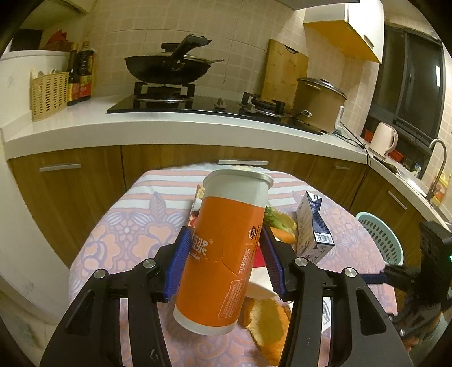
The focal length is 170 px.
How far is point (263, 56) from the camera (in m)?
0.769
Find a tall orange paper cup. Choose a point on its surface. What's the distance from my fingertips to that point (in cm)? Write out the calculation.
Where the fingertips would meet: pixel (225, 232), depth ≈ 13.1 cm
Tall orange paper cup: pixel (226, 254), depth ≈ 9.7 cm
Forward = object depth − fingertip depth = 9.7 − 13.1 = -3.4 cm
Right of the fingertips ≈ 0.1 cm
Down from the fingertips ≈ 0.5 cm
Distance = √(forward² + right² + down²) = √((-3.4)² + 0.1² + 0.5²) = 3.4 cm
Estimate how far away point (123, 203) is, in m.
0.246
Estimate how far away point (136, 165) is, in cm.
35.4
